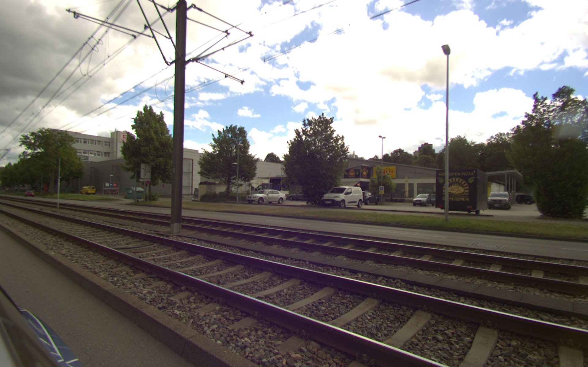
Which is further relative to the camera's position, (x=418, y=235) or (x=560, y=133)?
(x=560, y=133)

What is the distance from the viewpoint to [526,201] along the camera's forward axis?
5119cm

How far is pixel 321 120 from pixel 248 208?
9.97 m

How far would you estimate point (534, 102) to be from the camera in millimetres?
17821

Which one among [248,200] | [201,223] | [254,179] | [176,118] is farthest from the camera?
[254,179]

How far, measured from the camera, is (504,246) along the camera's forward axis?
28.9ft

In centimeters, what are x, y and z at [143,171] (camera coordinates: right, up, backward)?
(-1753, 131, -3678)

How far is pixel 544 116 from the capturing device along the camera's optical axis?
1704cm

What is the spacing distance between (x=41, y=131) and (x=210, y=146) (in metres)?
53.7

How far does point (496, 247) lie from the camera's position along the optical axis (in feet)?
27.8

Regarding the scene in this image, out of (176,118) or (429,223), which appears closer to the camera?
(176,118)

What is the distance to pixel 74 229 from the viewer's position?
1177cm

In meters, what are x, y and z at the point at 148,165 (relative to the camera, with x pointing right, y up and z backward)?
(-17.19, 1.97, -37.22)

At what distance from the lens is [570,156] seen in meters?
15.6

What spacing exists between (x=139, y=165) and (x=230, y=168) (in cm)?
1211

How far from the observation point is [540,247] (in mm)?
8723

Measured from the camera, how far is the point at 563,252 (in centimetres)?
798

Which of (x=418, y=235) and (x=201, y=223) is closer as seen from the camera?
(x=418, y=235)

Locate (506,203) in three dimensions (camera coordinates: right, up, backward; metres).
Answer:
(22.26, -2.10, -31.31)

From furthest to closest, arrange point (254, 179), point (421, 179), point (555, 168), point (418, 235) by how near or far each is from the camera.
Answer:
point (421, 179), point (254, 179), point (555, 168), point (418, 235)

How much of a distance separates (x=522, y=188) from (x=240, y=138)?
71.1 metres

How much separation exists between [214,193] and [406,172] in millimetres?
30246

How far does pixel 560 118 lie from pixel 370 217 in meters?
11.4
